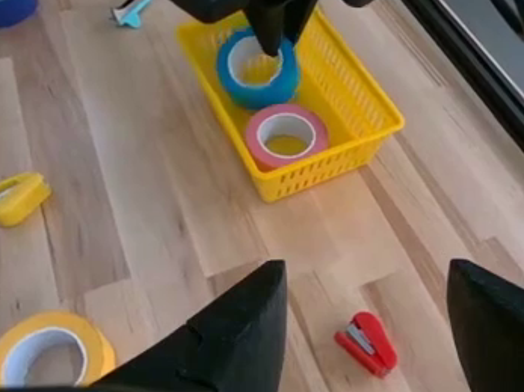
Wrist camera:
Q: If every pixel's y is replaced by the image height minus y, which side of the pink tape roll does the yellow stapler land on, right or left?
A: left
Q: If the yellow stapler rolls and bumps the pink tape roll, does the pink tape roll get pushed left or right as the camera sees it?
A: right
